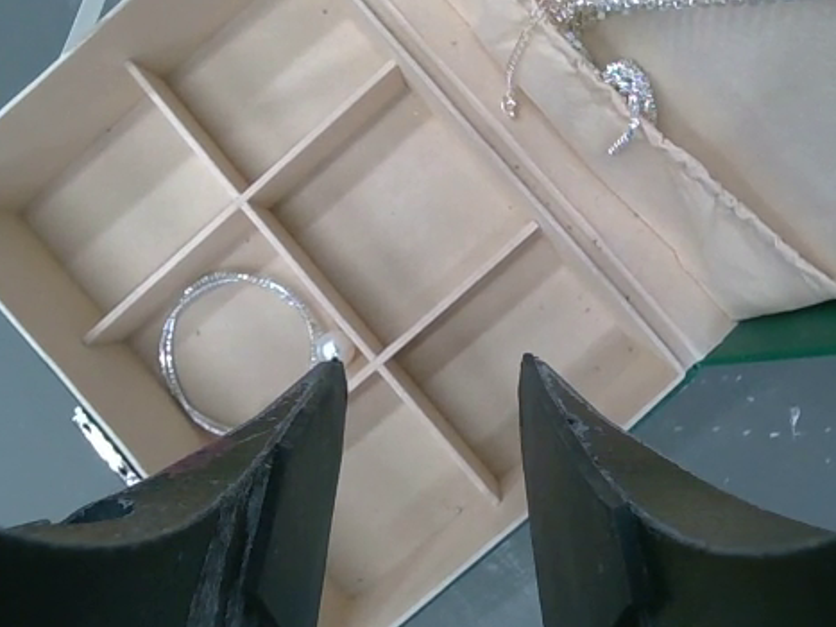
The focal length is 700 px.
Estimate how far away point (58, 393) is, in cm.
30.2
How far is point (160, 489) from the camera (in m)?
0.081
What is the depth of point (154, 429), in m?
0.269
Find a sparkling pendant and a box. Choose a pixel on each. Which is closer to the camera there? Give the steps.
Sparkling pendant: at (622, 74), depth ≈ 19.8 cm
Box: at (280, 113), depth ≈ 29.5 cm
Compare the depths: 19.8 < 29.5
Closer: sparkling pendant
